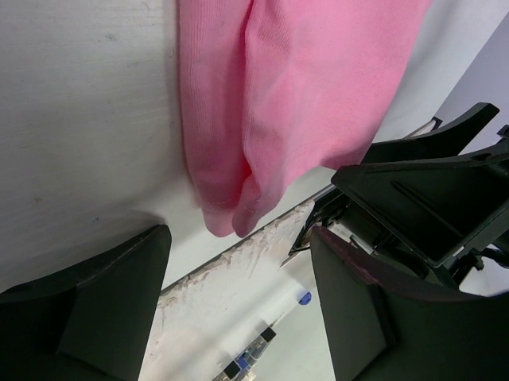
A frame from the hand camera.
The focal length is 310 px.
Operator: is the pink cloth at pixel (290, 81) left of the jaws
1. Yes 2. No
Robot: 2
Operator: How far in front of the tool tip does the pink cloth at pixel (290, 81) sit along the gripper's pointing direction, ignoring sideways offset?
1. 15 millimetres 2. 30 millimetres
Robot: 2
